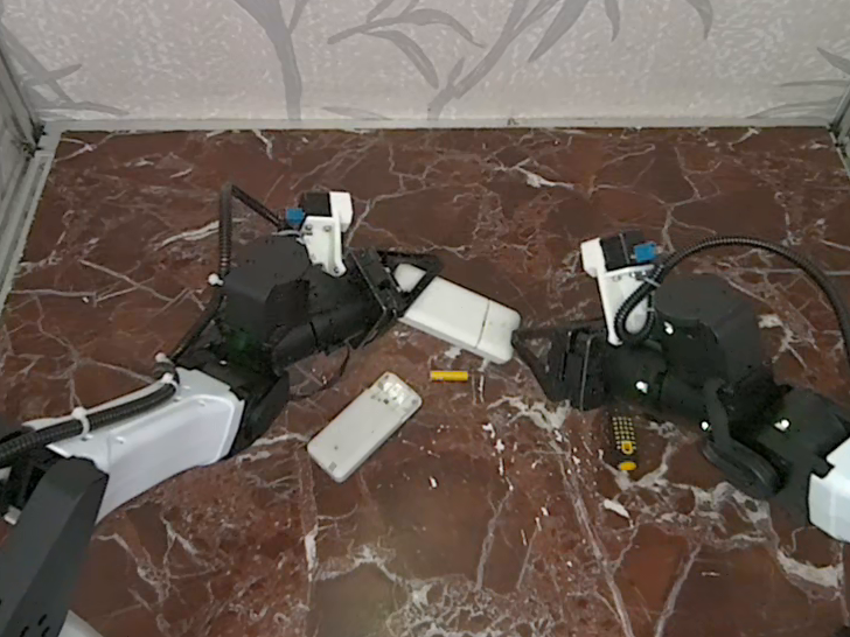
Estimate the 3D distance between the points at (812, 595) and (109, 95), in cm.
106.9
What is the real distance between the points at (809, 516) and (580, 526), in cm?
34.1
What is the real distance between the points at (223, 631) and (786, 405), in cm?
55.6
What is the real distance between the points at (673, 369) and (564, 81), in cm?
67.1
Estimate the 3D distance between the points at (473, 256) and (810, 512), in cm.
58.2
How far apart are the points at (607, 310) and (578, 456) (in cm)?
28.3
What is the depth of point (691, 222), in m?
1.146
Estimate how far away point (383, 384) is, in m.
0.978
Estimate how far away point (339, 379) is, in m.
0.783
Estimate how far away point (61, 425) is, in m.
0.504
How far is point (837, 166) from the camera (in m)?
1.215
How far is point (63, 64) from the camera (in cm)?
120.7
